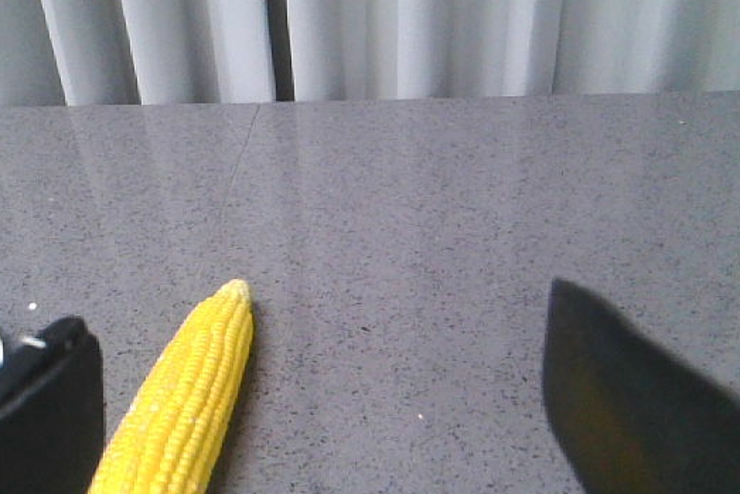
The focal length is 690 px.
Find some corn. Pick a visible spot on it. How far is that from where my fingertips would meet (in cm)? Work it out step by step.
Where the fingertips would meet: at (331, 361), depth ~ 11.7 cm
Corn: at (153, 473), depth ~ 31.3 cm
Ahead = object depth - fingertip depth = 31.3 - 11.7 = 19.6 cm
Right of the fingertips ~ -7.4 cm
Down from the fingertips ~ 10.3 cm
Total distance = sqrt(ahead**2 + right**2 + down**2) = sqrt(19.6**2 + (-7.4)**2 + 10.3**2) = 23.3 cm
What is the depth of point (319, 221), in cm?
56.4
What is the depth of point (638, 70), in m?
0.75
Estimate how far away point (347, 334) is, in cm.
44.8
